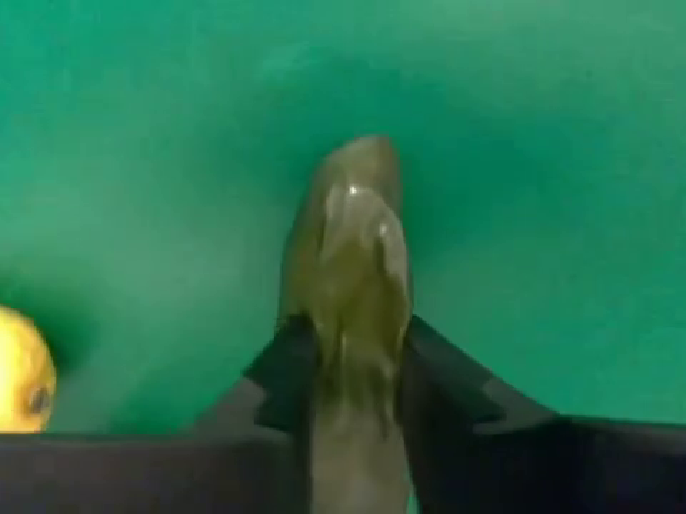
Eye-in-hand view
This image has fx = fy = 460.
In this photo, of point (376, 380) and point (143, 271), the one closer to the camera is point (376, 380).
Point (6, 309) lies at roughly 0.133 m from the camera.
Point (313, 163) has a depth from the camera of 0.113 m.
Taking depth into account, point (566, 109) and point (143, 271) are 0.115 m apart.
